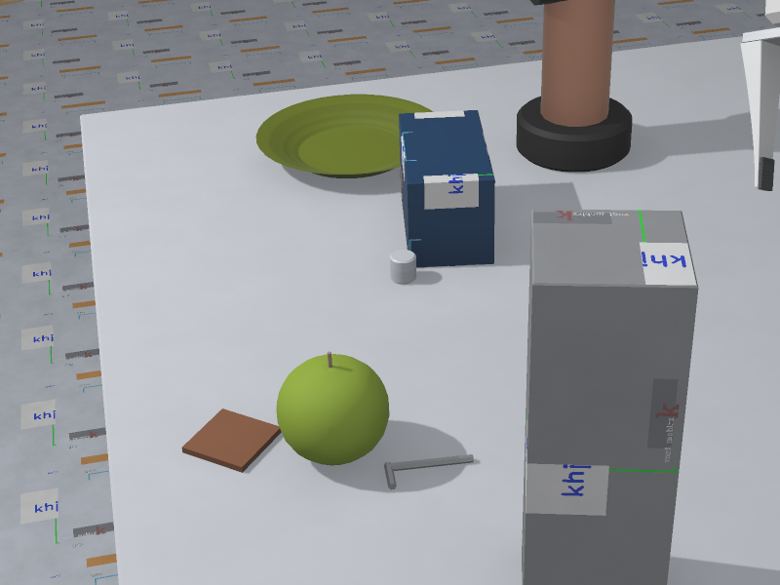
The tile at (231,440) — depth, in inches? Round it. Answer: Approximately 33 inches
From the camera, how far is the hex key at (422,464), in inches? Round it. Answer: Approximately 32 inches
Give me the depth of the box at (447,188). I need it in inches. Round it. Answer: Approximately 39 inches
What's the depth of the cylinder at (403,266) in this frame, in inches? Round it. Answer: Approximately 39 inches
